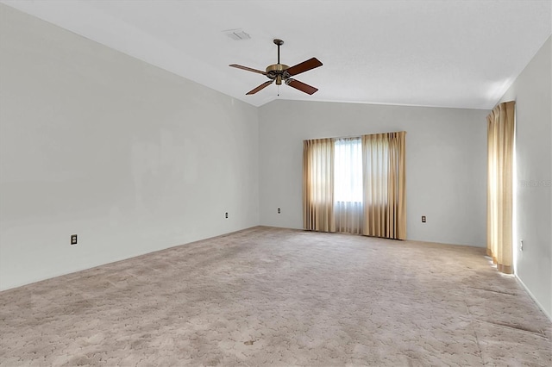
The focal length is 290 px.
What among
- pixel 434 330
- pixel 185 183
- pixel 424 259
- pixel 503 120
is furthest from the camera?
pixel 185 183

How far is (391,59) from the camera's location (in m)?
3.43

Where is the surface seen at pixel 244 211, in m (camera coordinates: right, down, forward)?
(-0.74, 0.65, 6.84)

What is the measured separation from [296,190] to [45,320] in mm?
5144

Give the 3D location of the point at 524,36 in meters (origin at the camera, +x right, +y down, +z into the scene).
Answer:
(2.11, -1.25, 2.48)

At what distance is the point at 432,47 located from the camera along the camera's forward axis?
9.68 ft

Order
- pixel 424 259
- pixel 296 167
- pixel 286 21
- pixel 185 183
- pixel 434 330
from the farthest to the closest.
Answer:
pixel 296 167 > pixel 185 183 > pixel 424 259 > pixel 286 21 > pixel 434 330

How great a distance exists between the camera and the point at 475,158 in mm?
5113

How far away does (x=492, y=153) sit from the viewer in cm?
420

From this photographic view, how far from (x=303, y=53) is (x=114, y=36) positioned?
2.51 metres

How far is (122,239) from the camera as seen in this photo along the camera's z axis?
4.25 meters

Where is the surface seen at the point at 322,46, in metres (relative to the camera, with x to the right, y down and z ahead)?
(0.53, -1.59, 3.39)

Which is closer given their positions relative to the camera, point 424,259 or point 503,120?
point 503,120

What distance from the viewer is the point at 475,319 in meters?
2.42

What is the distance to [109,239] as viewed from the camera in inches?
161

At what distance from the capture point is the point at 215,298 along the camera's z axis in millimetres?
2885

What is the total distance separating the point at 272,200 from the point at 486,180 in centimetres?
428

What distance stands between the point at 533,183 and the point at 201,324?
11.0 feet

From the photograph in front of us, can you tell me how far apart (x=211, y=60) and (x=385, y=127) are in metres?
3.54

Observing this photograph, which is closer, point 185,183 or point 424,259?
point 424,259

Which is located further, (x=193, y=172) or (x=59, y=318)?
(x=193, y=172)

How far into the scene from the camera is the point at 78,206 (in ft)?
12.3

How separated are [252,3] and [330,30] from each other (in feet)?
2.70
